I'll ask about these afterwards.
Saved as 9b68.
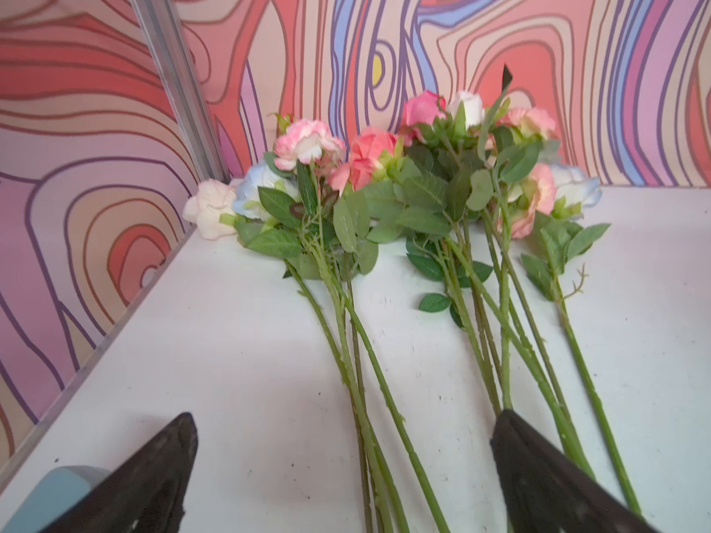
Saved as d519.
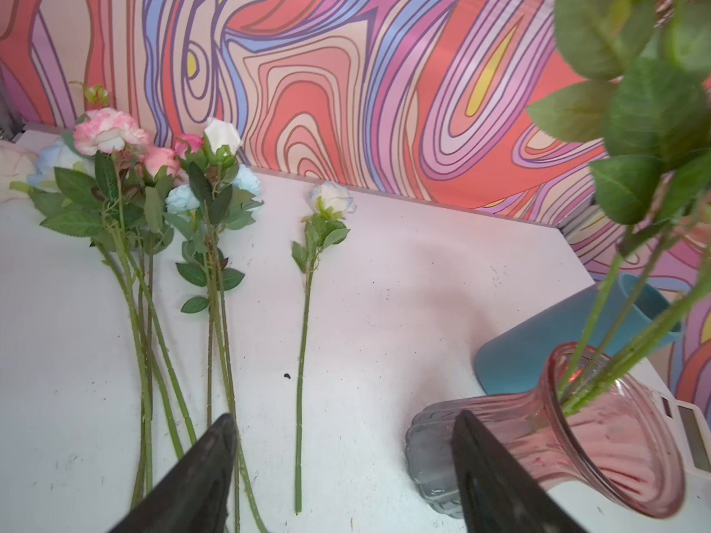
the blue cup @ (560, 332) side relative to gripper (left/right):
right
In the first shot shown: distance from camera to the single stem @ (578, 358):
0.23 m
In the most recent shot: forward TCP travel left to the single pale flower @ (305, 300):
0.29 m
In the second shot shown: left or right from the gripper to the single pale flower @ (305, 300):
left
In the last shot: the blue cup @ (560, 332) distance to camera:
0.35 m
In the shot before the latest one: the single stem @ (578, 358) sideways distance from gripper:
right by 0.19 m
